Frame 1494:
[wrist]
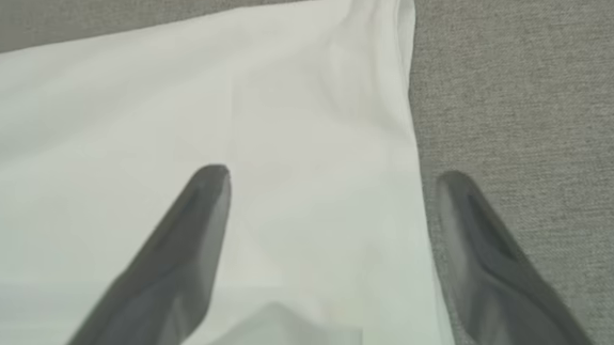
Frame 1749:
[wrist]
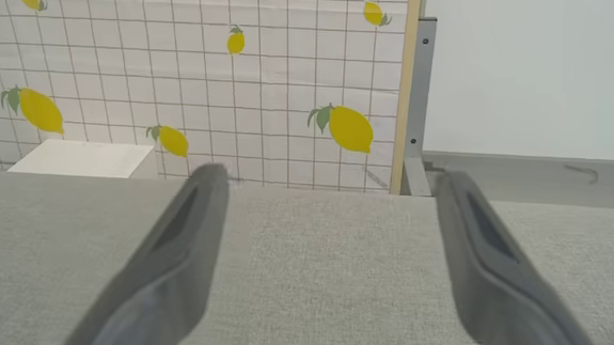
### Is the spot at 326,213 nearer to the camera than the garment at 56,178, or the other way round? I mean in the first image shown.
spot at 326,213

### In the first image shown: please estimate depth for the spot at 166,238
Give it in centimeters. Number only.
8.8

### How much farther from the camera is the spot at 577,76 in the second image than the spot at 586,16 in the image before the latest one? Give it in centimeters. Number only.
83.6

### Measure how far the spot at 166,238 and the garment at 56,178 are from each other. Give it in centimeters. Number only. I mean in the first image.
16.0

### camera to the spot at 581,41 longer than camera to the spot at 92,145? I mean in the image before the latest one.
no

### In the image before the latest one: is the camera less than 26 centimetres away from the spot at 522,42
yes

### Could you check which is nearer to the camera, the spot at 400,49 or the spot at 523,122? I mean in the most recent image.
spot at 400,49

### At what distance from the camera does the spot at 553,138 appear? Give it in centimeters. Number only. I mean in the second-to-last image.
18.0

